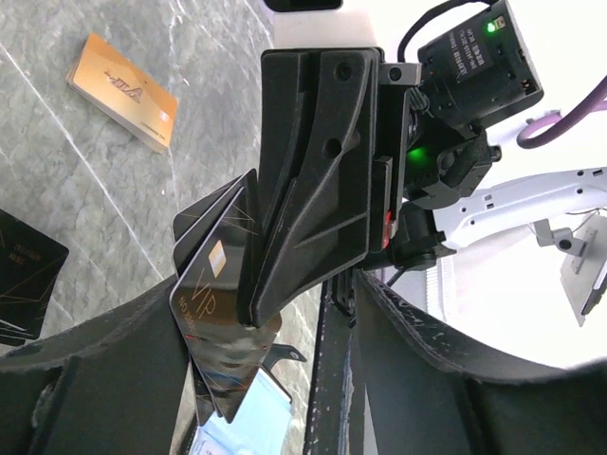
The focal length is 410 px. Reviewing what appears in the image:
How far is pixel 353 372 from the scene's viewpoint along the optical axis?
0.527 metres

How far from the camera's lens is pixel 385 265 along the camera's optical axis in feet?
1.889

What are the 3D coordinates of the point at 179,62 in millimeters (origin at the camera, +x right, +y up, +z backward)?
(-121, 162, -397)

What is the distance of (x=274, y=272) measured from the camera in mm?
167

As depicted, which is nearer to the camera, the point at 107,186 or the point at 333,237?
the point at 333,237

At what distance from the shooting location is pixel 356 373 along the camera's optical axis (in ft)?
1.743

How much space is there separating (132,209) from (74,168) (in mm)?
49

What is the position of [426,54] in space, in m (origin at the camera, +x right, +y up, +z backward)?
(0.076, 0.107, -0.255)

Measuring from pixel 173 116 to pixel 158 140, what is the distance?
0.112 ft

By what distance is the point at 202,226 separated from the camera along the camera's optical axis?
0.136 meters

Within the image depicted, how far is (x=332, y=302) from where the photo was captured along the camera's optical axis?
1.746 ft

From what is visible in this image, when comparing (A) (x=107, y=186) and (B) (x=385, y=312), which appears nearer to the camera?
(B) (x=385, y=312)

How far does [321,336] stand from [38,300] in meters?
0.327

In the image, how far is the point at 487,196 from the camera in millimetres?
476

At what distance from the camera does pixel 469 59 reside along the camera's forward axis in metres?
0.247

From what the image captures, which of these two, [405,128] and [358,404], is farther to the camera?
[358,404]

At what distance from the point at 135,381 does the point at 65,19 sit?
31.3cm

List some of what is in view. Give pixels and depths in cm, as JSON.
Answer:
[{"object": "gold-orange card", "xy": [123, 93], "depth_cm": 31.4}]
